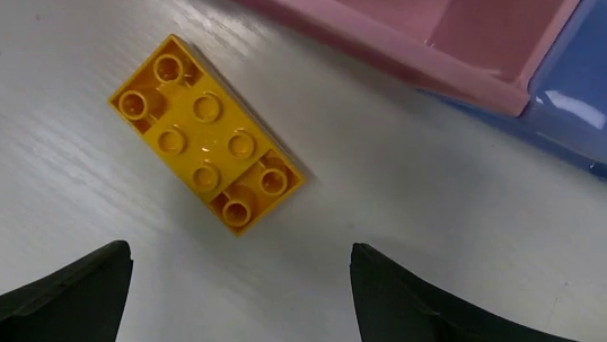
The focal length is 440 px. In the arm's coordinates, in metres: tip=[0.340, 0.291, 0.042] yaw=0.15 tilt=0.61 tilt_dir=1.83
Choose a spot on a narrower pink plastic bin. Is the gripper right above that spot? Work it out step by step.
Narrower pink plastic bin: at (337, 24)
Spot straight below the gripper: (246, 227)
Offset right in the image ≈ 0.025 m
Offset up in the image ≈ 0.067 m
Image right, in the arm's axes = (cos(yaw), sin(yaw)) = (cos(0.15), sin(0.15)) = (0.989, 0.149)
Image up, in the arm's axes = (-sin(yaw), cos(yaw)) = (-0.149, 0.989)
Move = offset right × image right + offset up × image up = 0.025 × (0.989, 0.149) + 0.067 × (-0.149, 0.989) = (0.015, 0.070) m
Goal = tip + move = (0.340, 0.291) + (0.015, 0.070) = (0.355, 0.361) m
Length of the move = √(0.015² + 0.070²) = 0.072 m
Lined up (within 0.02 m)? 0.072 ≥ 0.02, so no
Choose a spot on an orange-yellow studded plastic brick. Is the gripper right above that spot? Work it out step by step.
Orange-yellow studded plastic brick: at (207, 147)
Spot straight below the gripper: (246, 227)
Offset right in the image ≈ -0.011 m
Offset up in the image ≈ 0.035 m
Image right, in the arm's axes = (cos(yaw), sin(yaw)) = (cos(0.15), sin(0.15)) = (0.989, 0.149)
Image up, in the arm's axes = (-sin(yaw), cos(yaw)) = (-0.149, 0.989)
Move = offset right × image right + offset up × image up = -0.011 × (0.989, 0.149) + 0.035 × (-0.149, 0.989) = (-0.016, 0.033) m
Goal = tip + move = (0.340, 0.291) + (-0.016, 0.033) = (0.324, 0.324) m
Length of the move = √((-0.016)² + 0.033²) = 0.037 m
Lined up (within 0.02 m)? 0.037 ≥ 0.02, so no
